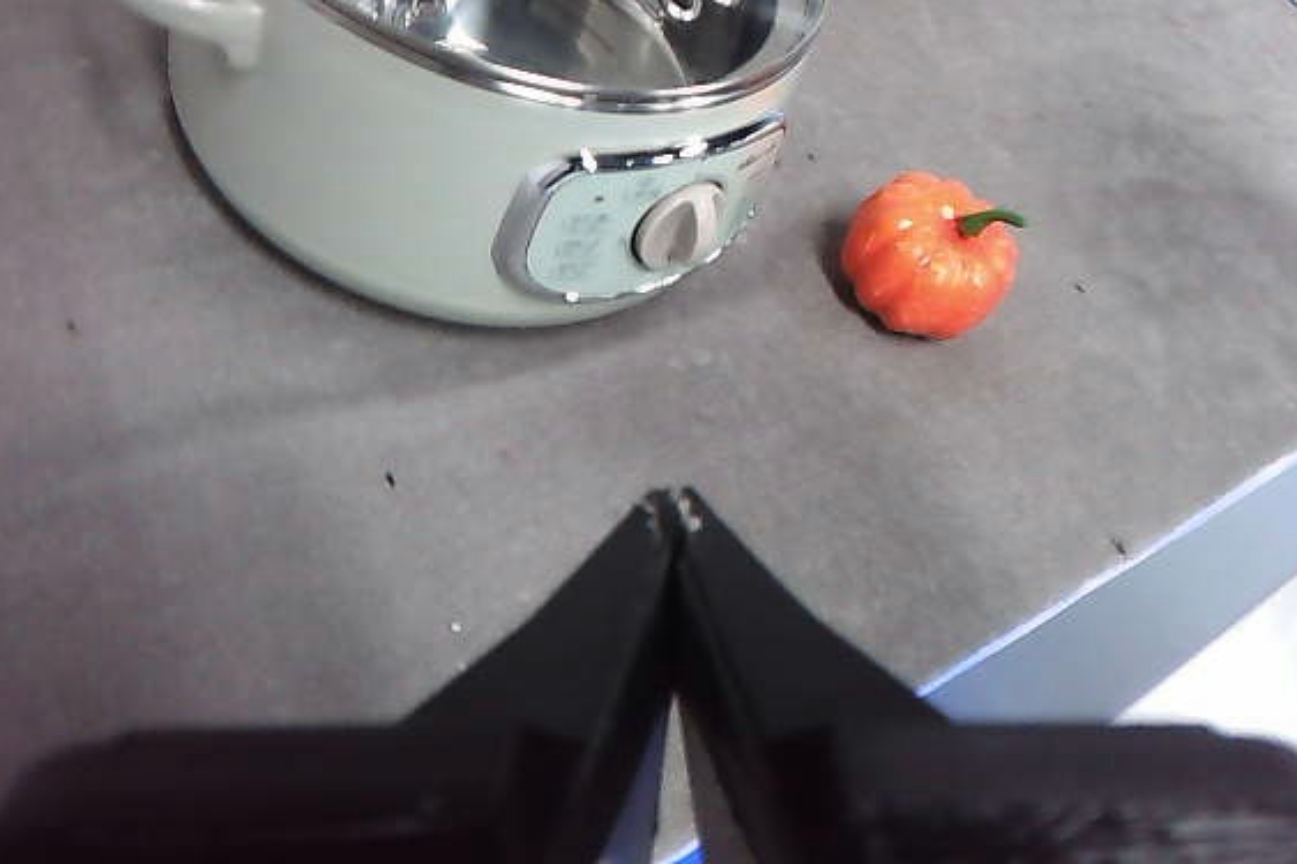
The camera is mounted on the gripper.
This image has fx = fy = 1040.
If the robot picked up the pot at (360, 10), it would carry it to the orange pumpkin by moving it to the right in the frame.
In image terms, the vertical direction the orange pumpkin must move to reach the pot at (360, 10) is up.
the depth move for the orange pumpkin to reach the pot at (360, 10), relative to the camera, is closer
